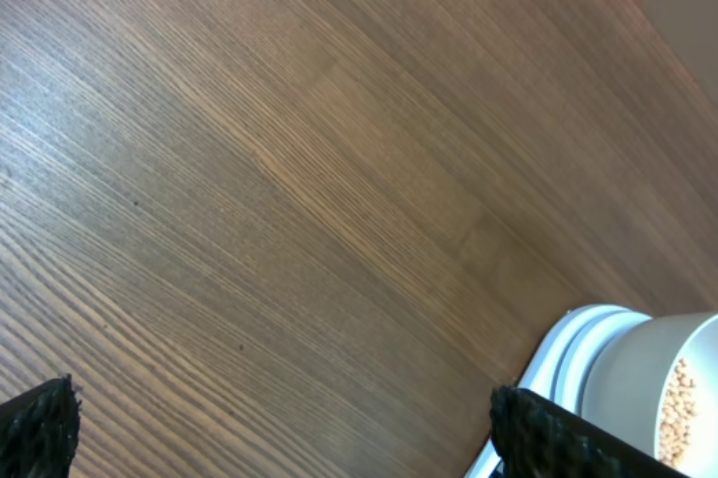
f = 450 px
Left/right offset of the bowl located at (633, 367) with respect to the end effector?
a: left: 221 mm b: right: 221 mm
b
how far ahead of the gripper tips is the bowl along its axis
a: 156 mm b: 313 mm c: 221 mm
a
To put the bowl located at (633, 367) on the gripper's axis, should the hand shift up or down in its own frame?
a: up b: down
b
